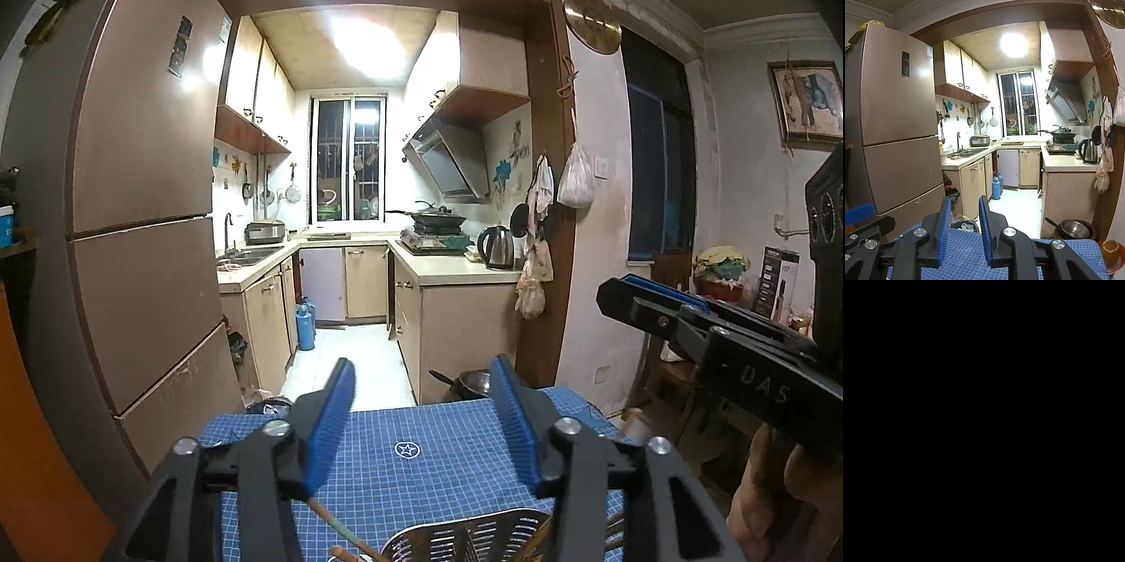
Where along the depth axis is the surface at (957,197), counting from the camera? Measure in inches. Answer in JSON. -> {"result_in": 59.8}
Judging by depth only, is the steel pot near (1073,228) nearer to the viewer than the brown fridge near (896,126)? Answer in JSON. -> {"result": false}
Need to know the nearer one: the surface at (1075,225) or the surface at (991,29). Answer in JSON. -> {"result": "surface at (1075,225)"}
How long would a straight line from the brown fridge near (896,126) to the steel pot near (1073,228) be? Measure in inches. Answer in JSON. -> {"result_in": 59.5}
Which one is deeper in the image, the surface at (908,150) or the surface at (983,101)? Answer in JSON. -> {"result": "surface at (983,101)"}
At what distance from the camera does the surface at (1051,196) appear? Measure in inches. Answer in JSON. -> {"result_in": 49.3}
